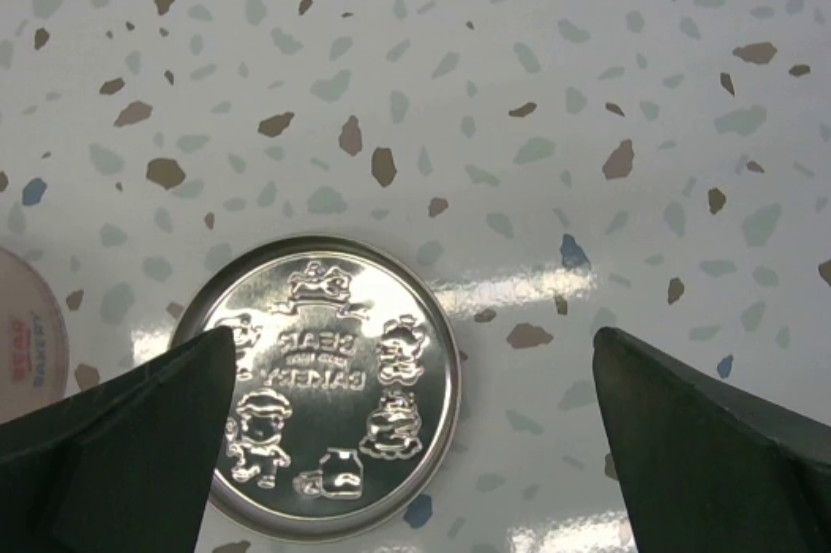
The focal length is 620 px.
Operator: how far r the fingers from the embossed tin lid at (345, 408)
Robot: Around 15.2 cm, I'd say.
